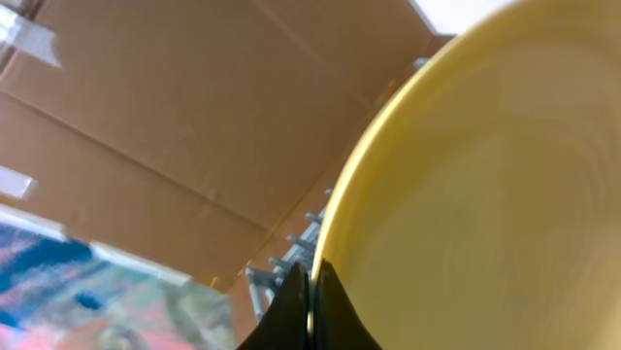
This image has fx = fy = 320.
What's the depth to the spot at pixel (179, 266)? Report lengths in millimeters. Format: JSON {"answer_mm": 763}
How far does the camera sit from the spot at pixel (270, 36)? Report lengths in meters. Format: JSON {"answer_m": 0.616}
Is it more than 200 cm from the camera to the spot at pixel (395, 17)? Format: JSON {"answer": false}
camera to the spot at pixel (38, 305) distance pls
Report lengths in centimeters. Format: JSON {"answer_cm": 69.9}
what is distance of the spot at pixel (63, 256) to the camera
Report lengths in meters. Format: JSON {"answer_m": 0.670}
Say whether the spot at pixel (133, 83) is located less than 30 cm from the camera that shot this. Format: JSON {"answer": false}
